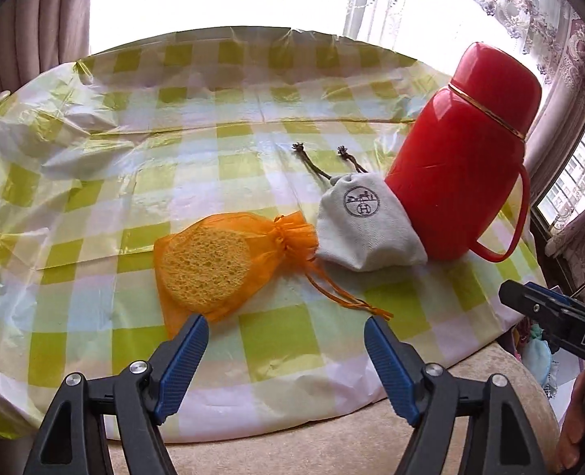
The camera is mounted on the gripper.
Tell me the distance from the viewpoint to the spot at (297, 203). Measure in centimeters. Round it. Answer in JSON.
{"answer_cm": 27}

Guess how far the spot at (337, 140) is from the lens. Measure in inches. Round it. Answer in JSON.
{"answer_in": 15}

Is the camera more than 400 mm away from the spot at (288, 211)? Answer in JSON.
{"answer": false}

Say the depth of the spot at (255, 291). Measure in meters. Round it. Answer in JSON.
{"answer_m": 0.19}

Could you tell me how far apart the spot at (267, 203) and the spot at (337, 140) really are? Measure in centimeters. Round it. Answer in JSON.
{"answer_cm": 19}

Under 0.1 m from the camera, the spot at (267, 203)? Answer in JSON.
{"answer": false}

